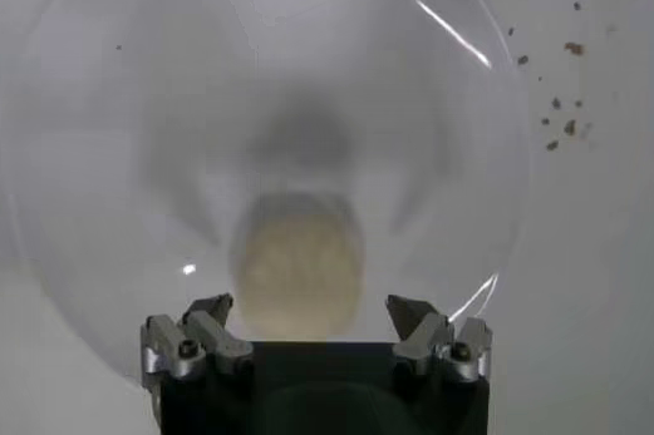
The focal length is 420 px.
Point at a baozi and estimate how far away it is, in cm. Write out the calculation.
Position in the image: (299, 266)
Edge pixels: (239, 277), (362, 277)
Apparent size = 362 − 239 = 123 px
Real size ≈ 8.1 cm
Depth = focal length × real size / apparent size = 420 × 8.1 / 123 = 27.7 cm
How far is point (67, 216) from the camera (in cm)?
24.6
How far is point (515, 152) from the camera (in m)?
0.280
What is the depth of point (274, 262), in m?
0.266
